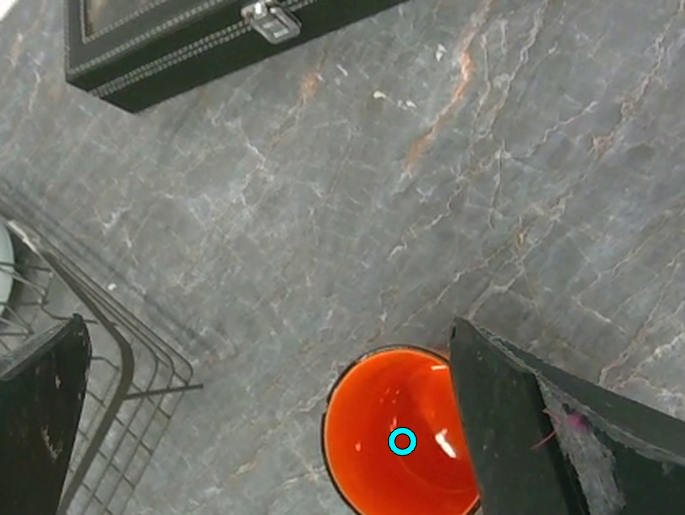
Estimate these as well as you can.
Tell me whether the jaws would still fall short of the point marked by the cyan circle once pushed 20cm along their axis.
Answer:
no
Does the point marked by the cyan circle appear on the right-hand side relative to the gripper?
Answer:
yes
